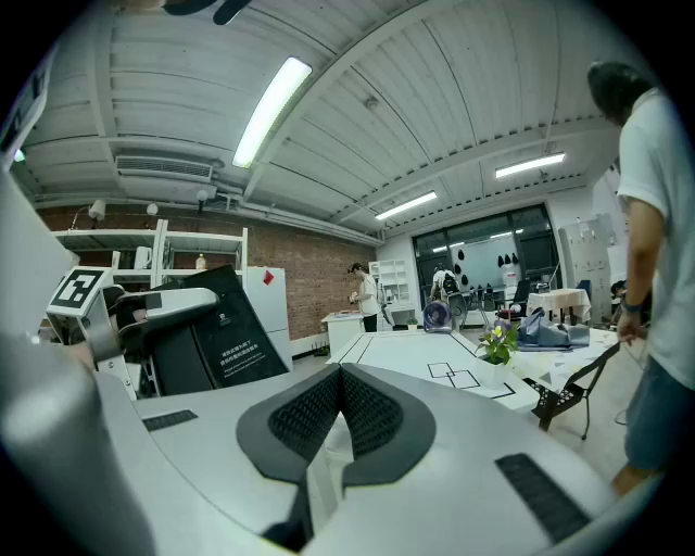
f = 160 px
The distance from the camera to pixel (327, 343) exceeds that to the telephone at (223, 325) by 314 centimeters.
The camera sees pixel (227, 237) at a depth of 178 centimeters.
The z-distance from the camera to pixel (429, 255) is 436 centimeters.
